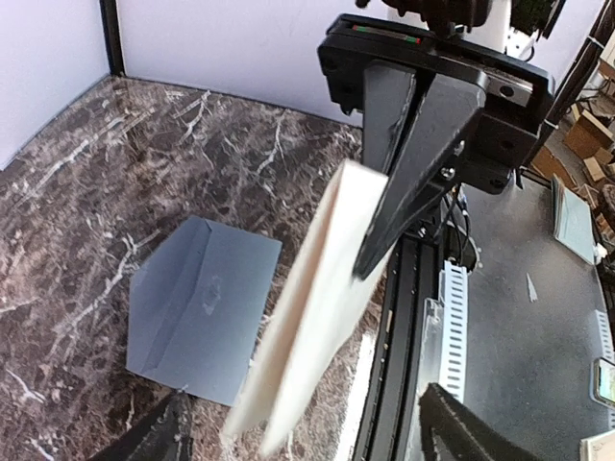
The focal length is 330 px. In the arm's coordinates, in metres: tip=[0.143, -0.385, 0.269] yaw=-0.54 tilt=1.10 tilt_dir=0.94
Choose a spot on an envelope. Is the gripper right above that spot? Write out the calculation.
Envelope: pixel (323, 302)
Spot straight below the gripper: (264, 439)
Offset right in the picture ≈ 0.002 m
Offset up in the picture ≈ 0.029 m
Picture right, in the arm's axes = (cos(yaw), sin(yaw)) = (cos(-0.54), sin(-0.54)) = (0.858, -0.514)
Picture up, in the arm's axes = (-sin(yaw), cos(yaw)) = (0.514, 0.858)
Move = offset right × picture right + offset up × picture up = 0.002 × (0.858, -0.514) + 0.029 × (0.514, 0.858) = (0.017, 0.024) m
Target = tip + move = (0.143, -0.385) + (0.017, 0.024) = (0.160, -0.361) m
Distance to move = √(0.017² + 0.024²) = 0.029 m
Lined up (within 0.02 m)? 0.029 ≥ 0.02, so no
